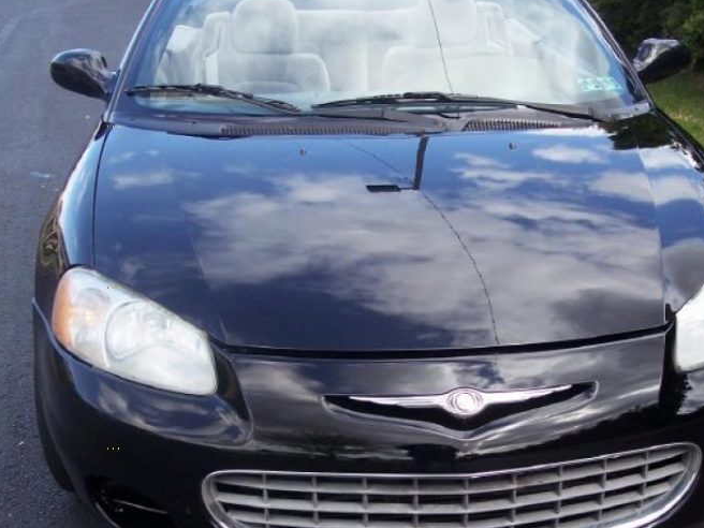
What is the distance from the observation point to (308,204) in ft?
10.2

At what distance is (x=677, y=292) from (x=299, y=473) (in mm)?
1007

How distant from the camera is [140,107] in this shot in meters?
3.83

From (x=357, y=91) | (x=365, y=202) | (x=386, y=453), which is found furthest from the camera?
(x=357, y=91)

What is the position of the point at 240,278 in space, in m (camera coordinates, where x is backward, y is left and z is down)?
(-2.73, 0.26, 0.03)

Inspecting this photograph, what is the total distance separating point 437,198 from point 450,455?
0.90 m

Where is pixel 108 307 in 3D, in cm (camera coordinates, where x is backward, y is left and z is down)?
(-273, 57, 10)

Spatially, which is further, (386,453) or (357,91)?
(357,91)

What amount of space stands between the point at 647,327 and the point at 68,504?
1.74 metres

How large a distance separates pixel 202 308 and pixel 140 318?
0.50 feet

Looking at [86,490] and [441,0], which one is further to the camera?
[441,0]

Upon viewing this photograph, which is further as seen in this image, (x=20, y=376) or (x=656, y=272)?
(x=20, y=376)

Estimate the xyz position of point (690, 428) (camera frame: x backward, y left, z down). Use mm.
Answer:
(-2556, -767, 373)

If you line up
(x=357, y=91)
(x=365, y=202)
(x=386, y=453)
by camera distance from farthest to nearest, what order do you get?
(x=357, y=91), (x=365, y=202), (x=386, y=453)

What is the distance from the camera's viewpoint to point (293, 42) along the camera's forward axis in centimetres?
410

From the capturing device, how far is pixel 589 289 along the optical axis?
270 centimetres

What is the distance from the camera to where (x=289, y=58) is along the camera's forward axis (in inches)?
159

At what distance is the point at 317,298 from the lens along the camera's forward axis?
8.74 feet

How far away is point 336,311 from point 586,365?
577mm

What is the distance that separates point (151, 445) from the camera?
99.5 inches

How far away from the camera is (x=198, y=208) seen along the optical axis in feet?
10.1

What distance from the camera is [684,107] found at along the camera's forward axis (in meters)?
9.05

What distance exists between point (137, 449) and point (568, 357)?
38.3 inches
